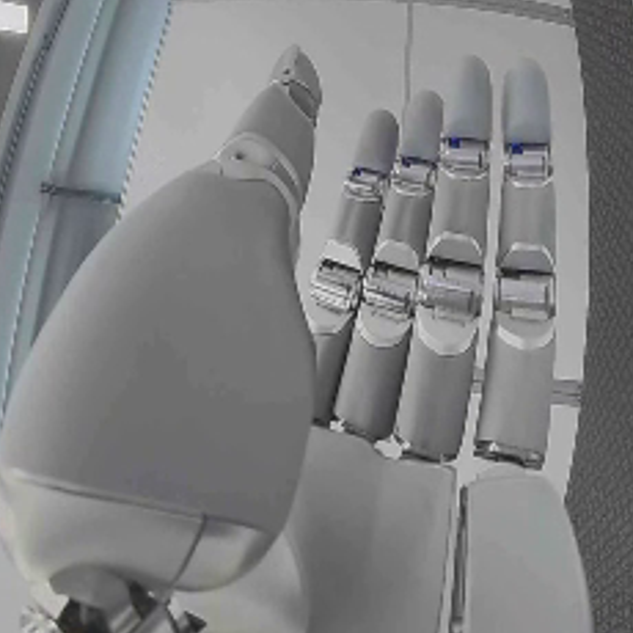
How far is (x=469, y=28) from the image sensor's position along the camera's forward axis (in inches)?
34.16

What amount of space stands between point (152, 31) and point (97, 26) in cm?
52.5

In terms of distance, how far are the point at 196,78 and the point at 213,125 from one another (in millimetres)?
156

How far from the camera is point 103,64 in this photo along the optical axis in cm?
151.4

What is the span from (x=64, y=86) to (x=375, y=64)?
1.623m

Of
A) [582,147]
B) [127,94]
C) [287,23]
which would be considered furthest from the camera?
[127,94]

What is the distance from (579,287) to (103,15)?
7.663 feet

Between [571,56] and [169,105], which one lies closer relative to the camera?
[571,56]

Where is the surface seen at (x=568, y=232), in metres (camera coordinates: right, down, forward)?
(0.653, -0.137, 0.843)

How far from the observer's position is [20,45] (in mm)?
1174

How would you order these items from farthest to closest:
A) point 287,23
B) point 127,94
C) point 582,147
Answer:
point 127,94 > point 287,23 > point 582,147

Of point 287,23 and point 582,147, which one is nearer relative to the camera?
point 582,147

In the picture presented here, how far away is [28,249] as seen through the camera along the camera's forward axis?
1.508m

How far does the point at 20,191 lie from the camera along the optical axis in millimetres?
1386

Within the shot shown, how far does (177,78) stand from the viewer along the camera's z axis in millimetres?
1028

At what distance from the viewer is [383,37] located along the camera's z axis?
91.0 centimetres

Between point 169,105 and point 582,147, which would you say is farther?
point 169,105

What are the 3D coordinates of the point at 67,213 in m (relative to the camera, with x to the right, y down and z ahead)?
(-1.238, -0.365, 1.552)

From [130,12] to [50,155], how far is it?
29.51 inches

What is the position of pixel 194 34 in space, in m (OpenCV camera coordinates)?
(-0.394, -0.732, 1.016)

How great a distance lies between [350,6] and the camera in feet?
3.032

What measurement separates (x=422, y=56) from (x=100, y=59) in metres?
1.645

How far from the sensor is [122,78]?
1.482 meters
